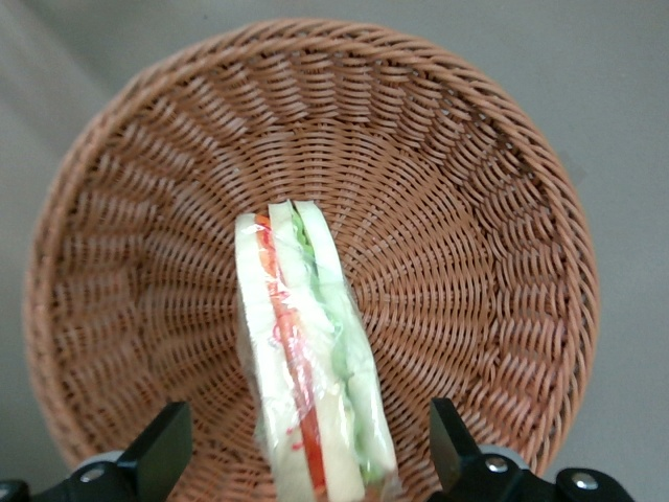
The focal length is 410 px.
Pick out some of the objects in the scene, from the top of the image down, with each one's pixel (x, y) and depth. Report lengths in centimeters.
1. brown wicker basket: [463, 241], 25.0 cm
2. wrapped sandwich: [306, 356], 16.7 cm

